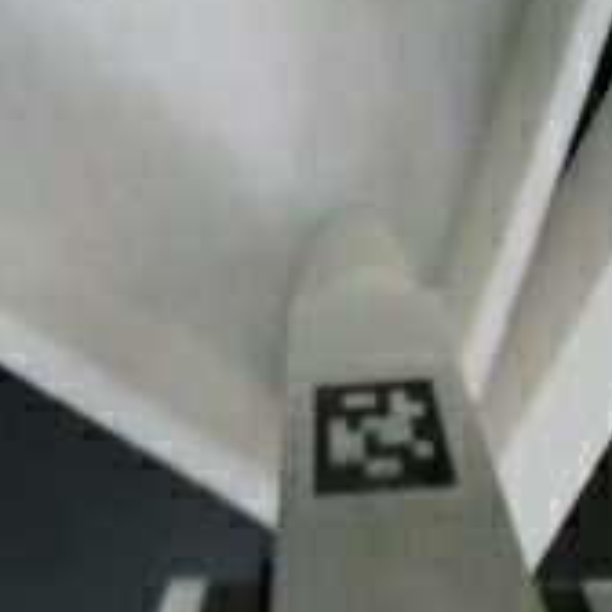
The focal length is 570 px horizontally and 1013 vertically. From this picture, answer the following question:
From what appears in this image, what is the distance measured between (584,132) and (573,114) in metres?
0.033

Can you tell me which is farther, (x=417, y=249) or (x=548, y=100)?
(x=417, y=249)

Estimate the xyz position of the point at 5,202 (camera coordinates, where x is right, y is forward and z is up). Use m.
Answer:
(-0.070, 0.141, 0.014)

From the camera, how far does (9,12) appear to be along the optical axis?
133 mm

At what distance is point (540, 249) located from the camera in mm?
144

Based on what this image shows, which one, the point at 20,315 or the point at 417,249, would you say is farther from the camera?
the point at 417,249

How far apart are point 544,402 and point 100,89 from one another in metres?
0.111

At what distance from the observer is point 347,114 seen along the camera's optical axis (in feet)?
0.461

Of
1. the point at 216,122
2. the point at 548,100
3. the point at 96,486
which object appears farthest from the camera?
the point at 96,486

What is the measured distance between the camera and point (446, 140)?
142mm

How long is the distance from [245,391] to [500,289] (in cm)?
6.4

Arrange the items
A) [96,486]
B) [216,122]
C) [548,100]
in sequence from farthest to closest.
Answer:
[96,486] → [216,122] → [548,100]

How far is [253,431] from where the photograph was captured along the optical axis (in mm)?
137

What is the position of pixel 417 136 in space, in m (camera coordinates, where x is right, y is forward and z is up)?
(0.028, 0.142, 0.024)

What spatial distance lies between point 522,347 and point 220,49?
83 millimetres

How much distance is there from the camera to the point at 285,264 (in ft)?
0.484

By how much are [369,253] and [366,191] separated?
0.012 metres

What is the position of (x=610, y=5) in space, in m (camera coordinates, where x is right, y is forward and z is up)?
(0.061, 0.112, 0.034)

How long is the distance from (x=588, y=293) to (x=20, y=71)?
132 mm

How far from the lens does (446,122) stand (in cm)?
14.1

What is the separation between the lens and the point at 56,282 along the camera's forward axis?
5.35 inches

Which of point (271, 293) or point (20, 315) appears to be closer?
point (20, 315)

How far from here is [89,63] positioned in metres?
0.136
